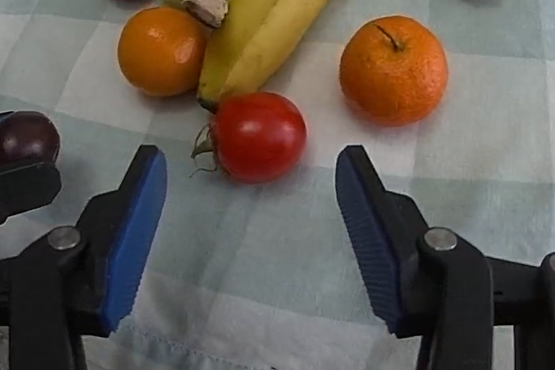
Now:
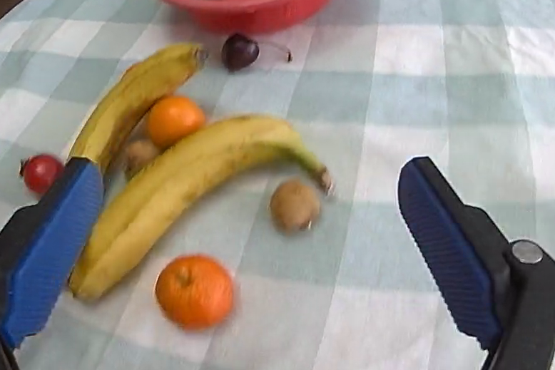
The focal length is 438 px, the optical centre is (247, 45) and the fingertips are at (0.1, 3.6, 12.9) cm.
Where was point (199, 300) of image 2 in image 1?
[416, 72]
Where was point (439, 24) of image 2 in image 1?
out of view
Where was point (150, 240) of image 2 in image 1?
[311, 13]
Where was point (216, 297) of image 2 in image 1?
[434, 67]
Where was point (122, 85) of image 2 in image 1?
out of view
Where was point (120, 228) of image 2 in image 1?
out of view
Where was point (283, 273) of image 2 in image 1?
[483, 46]
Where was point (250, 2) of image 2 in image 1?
out of view
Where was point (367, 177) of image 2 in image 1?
out of view
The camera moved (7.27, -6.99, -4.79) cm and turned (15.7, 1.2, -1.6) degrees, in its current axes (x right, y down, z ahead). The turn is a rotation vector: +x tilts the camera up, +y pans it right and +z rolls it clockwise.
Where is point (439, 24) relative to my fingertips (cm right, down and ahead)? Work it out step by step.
In image 1: out of view, so can't triangulate
Depth ≈ 32.1 cm
Right of the camera ≈ 15.1 cm
Down from the camera ≈ -1.7 cm
From the fingertips = (right, down, depth) - fingertips = (15.1, -1.7, 32.1) - (0.1, 3.6, 12.9) = (15.0, -5.3, 19.2) cm
Would the fingertips close on that exact spot? no
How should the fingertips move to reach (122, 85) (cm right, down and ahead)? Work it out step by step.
In image 1: out of view, so can't triangulate
Depth ≈ 27.4 cm
Right of the camera ≈ -8.1 cm
Down from the camera ≈ 2.6 cm
From the fingertips = (right, down, depth) - fingertips = (-8.1, 2.6, 27.4) - (0.1, 3.6, 12.9) = (-8.2, -1.0, 14.5) cm
Would the fingertips close on that exact spot? no
